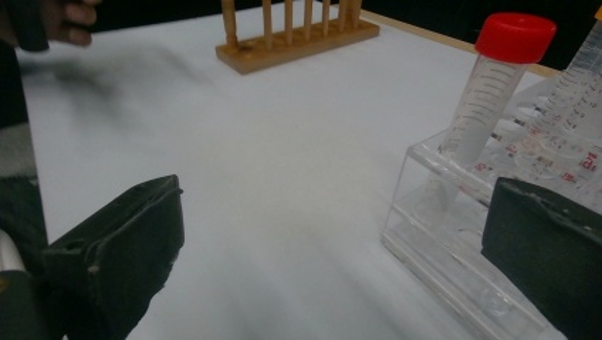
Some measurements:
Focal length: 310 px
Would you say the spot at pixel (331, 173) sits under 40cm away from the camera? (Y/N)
Y
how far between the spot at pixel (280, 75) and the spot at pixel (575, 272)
I get 33.8cm.
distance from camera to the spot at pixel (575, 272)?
I'd say 6.3cm.
